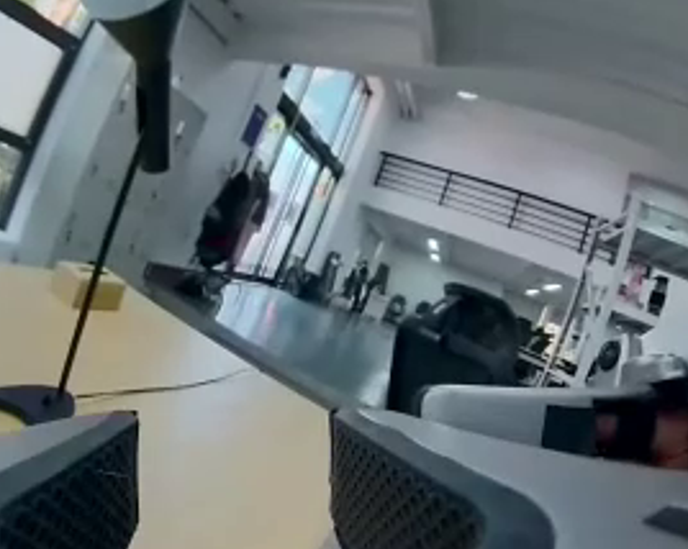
The surface at (196, 406) lies at roughly 0.65 meters from the camera.
Between the surface at (394, 124) and the surface at (373, 111), the distance is 0.62 meters.
The photo places the surface at (309, 175) at a depth of 4.81 meters.
The surface at (345, 121) has a depth from the camera of 4.93 meters.
The distance from the camera to the surface at (394, 124) is 5.38 meters.
The z-distance from the camera to the surface at (373, 111) is 4.84 meters.
In terms of distance to the camera, between the surface at (193, 67) and the surface at (193, 414) the larger belongs to the surface at (193, 67).
